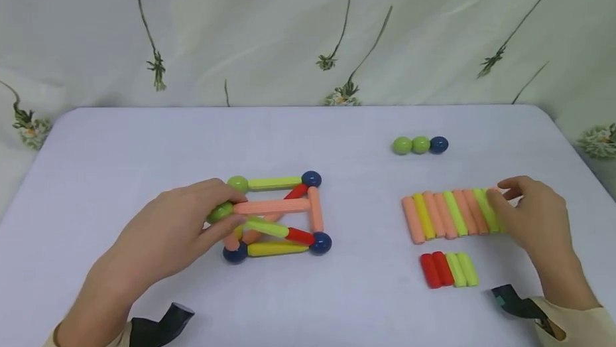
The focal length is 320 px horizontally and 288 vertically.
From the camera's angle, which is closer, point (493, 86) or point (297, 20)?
point (297, 20)

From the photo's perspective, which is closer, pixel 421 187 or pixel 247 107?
pixel 421 187

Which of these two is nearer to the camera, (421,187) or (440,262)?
(440,262)

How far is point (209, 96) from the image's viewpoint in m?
0.622

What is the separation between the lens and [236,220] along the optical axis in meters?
0.346

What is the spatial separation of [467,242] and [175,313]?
16.06 inches

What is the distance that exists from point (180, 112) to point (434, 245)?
0.532 m

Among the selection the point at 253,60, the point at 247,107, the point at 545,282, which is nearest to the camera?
the point at 545,282

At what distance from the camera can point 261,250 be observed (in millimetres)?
459

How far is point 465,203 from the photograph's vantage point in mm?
526

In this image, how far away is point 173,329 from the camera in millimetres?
329

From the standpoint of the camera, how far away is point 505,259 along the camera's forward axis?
18.04 inches

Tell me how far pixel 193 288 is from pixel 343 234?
0.228 meters

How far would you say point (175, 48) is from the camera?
530 millimetres

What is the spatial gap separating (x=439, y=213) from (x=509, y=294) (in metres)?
0.150

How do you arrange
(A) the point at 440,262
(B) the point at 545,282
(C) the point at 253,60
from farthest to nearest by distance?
(C) the point at 253,60 > (A) the point at 440,262 > (B) the point at 545,282

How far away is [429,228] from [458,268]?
0.242ft

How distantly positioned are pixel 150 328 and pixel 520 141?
70.2 centimetres

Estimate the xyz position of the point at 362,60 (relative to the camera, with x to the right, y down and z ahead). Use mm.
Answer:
(98, -223, 563)

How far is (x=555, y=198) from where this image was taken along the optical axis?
0.412 m

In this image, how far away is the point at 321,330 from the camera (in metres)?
0.416

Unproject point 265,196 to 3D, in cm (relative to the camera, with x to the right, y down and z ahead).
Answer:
(-6.8, 4.2, 52.2)

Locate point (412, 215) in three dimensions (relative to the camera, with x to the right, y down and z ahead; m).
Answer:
(0.168, 0.075, 0.512)
